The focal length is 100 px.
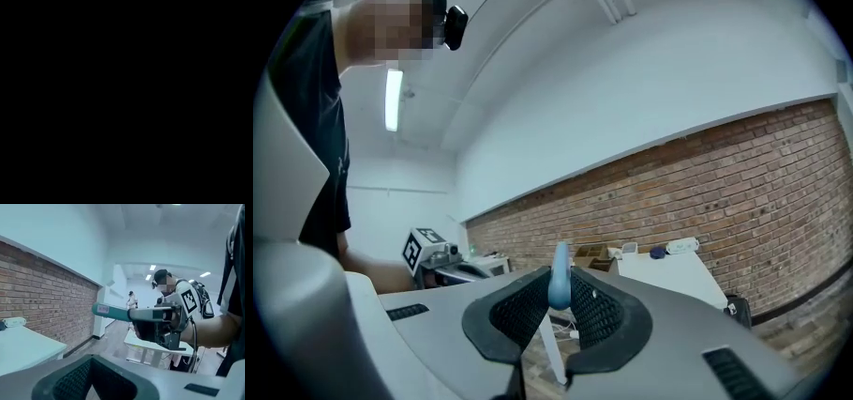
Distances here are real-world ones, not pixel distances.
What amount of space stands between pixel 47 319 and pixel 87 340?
146.3 centimetres

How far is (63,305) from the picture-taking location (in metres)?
1.28

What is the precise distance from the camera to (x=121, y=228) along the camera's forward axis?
2595mm

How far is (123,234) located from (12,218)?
2635mm

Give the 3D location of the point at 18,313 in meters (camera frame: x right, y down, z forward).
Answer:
(-0.887, 0.100, 0.622)

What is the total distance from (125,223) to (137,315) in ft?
9.88

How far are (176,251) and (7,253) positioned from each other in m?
3.00

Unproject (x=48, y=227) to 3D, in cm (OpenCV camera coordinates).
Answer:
(-64.4, -72.8, 70.5)

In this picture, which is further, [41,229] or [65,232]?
[65,232]

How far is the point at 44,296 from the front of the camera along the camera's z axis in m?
0.93

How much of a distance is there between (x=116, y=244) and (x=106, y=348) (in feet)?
8.30

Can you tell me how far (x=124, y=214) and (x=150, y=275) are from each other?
3.55 metres

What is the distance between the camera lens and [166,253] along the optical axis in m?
2.41

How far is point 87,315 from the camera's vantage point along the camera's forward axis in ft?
6.87

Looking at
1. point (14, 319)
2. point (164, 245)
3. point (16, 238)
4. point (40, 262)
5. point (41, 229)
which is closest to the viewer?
point (16, 238)

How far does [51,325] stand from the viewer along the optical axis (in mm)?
1069

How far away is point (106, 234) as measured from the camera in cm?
234.0

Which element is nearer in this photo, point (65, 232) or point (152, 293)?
point (65, 232)

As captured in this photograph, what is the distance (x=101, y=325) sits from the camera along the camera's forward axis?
256.3cm

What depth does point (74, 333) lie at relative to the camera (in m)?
1.65

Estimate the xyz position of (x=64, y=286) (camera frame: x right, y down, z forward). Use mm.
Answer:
(-771, -214, 1271)

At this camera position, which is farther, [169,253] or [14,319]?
[169,253]

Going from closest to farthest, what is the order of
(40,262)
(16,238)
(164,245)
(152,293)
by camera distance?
(16,238)
(40,262)
(164,245)
(152,293)
